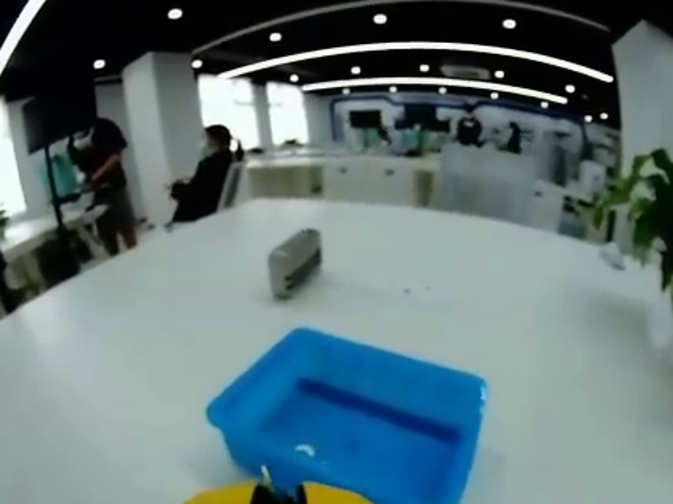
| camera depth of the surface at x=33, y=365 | 0.29 metres |
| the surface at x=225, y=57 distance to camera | 3.85 metres |
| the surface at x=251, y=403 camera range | 0.23 metres |
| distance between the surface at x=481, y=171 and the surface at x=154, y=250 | 1.30 metres |
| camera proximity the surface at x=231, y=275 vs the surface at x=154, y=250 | the surface at x=231, y=275 |
